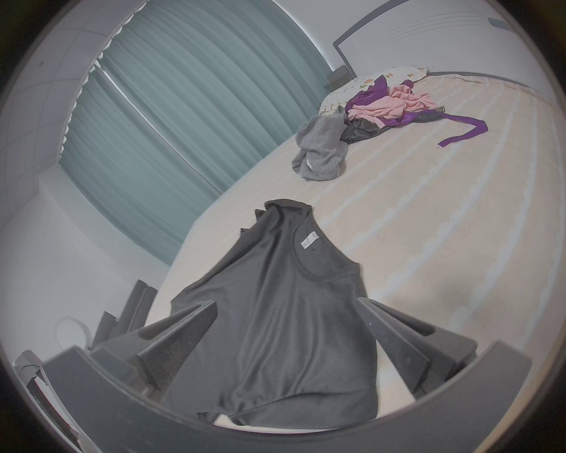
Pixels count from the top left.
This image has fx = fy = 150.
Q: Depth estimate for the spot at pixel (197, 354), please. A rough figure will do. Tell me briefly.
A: 23 centimeters, roughly.
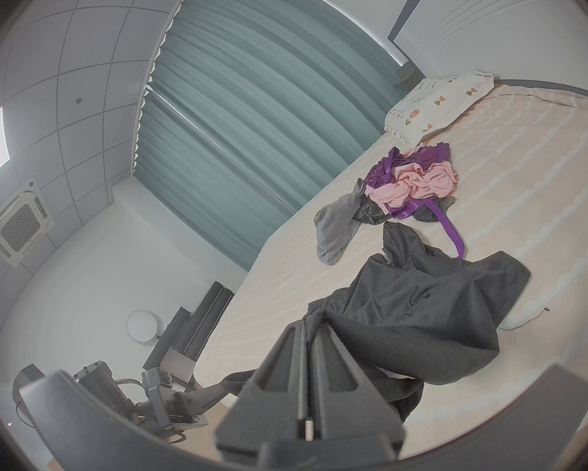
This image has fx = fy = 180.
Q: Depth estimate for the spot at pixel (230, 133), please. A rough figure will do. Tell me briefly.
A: 165 centimeters, roughly.
